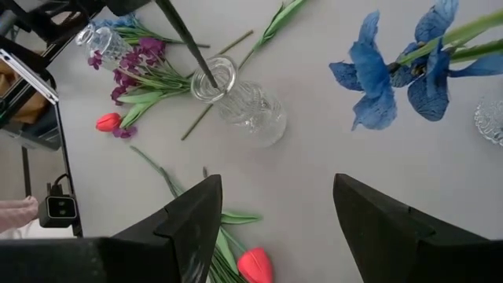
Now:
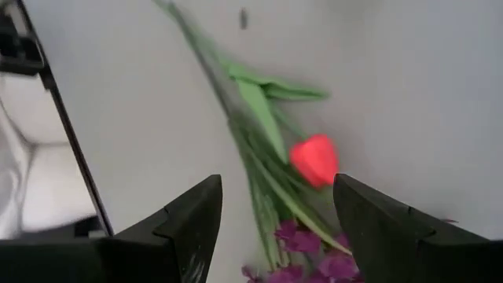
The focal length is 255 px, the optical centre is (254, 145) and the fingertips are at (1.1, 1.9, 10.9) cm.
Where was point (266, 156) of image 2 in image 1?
[222, 269]
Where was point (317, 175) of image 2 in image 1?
[255, 280]
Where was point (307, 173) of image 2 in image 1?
[249, 280]
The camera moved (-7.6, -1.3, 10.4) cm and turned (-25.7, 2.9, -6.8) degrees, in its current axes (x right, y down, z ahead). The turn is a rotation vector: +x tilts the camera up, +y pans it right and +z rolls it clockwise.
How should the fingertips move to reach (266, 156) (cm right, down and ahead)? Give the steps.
Match in image 1: (222, 269)
Lens distortion: small
Corrected for the turn = (222, 269) rotated by (25.7, -2.9, 6.8) degrees = (206, 142)
Disparity in x = 206 - 266 = -60 px
Pixels from centre = 206 - 254 = -48 px
Depth = (focal length × move right - pixels from centre × move ahead) / disparity = (255 × (-7.6) - (-48) × 10.4) / (-60) = (-1938 - (-499.2)) / (-60) = -1438.8 / (-60) = 24.0 cm
Right of the camera = (x - centre x) × depth / focal length = (266 - 254) × 24.0 / 255 = 1.1 cm
Down from the camera = (y - centre y) × depth / focal length = (156 - 145) × 24.0 / 255 = 1.0 cm
Offset = (right, down, depth) - fingertips = (1.1, 1.0, 24.0) - (1.1, 1.9, 10.9) = (0.0, -0.9, 13.1) cm
If I closed now, would that point be between the fingertips? no
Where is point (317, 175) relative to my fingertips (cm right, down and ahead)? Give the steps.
Match in image 1: (255, 280)
Lens distortion: small
Corrected for the turn = (255, 280) rotated by (25.7, -2.9, 6.8) degrees = (235, 154)
Disparity in x = 235 - 317 = -82 px
Pixels from centre = 235 - 254 = -19 px
Depth = (focal length × move right - pixels from centre × move ahead) / disparity = (255 × (-7.6) - (-19) × 10.4) / (-82) = (-1938 - (-197.6)) / (-82) = -1740.4 / (-82) = 21.2 cm
Right of the camera = (x - centre x) × depth / focal length = (317 - 254) × 21.2 / 255 = 5.2 cm
Down from the camera = (y - centre y) × depth / focal length = (175 - 145) × 21.2 / 255 = 2.5 cm
Offset = (right, down, depth) - fingertips = (5.2, 2.5, 21.2) - (1.1, 1.9, 10.9) = (4.1, 0.6, 10.3) cm
If I closed now, would that point be between the fingertips? no
